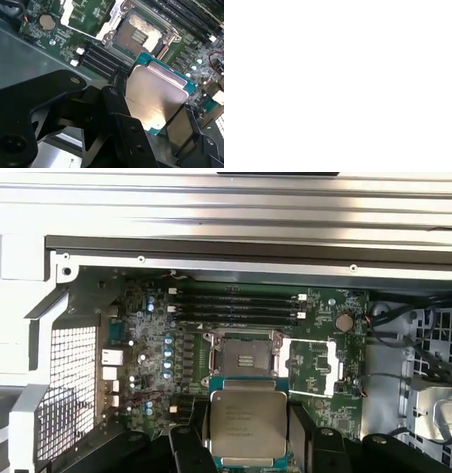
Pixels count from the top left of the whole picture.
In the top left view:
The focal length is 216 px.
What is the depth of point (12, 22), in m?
0.304
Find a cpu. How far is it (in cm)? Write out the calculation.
Pixel: (153, 97)
Edge pixels: (128, 77), (176, 111)
Size in the image = √((176 - 128)² + (111 - 77)²) = 59 px
Actual size ≈ 4.1 cm
Distance from the camera = focal length · actual size / size in the image = 216 · 4.1 / 59 = 15.0 cm
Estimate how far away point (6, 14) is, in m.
0.301
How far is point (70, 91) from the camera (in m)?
0.095
